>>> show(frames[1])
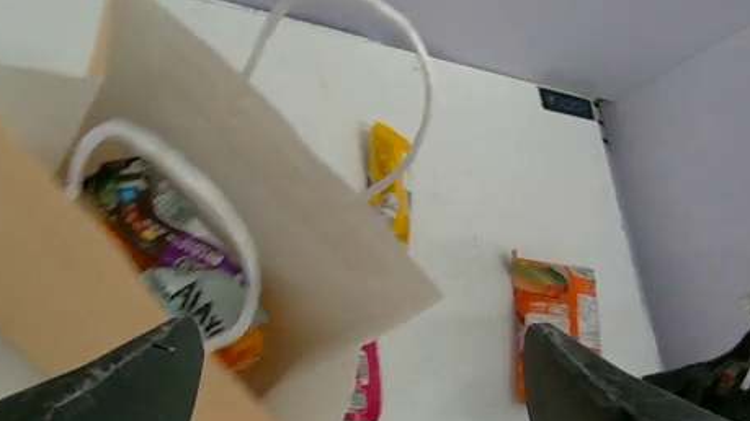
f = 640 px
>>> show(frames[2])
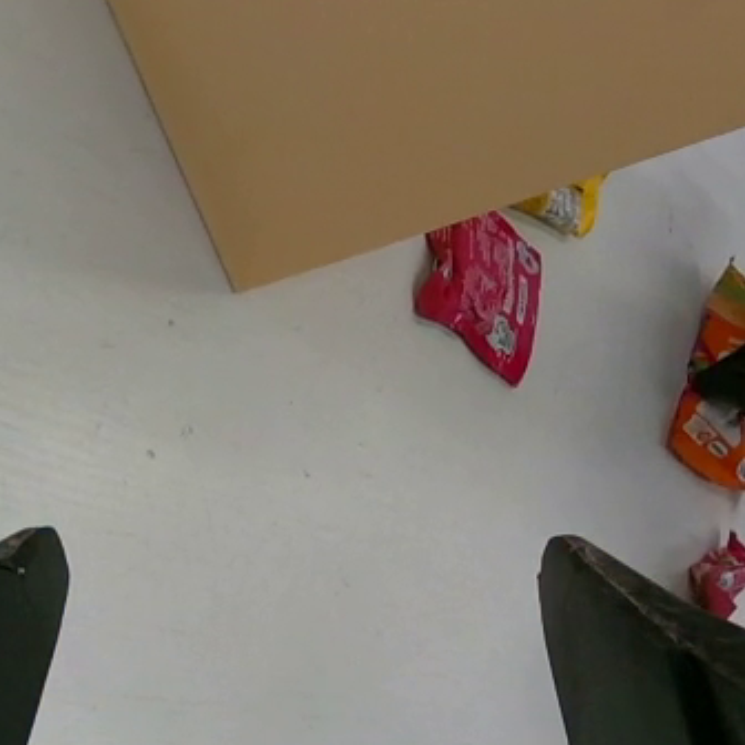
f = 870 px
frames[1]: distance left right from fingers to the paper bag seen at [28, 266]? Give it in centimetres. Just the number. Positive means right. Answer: -16.2
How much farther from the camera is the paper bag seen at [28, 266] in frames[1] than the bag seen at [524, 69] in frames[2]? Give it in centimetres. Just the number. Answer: 4.8
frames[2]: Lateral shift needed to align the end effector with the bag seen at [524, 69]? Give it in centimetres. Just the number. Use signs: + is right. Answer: 6.1
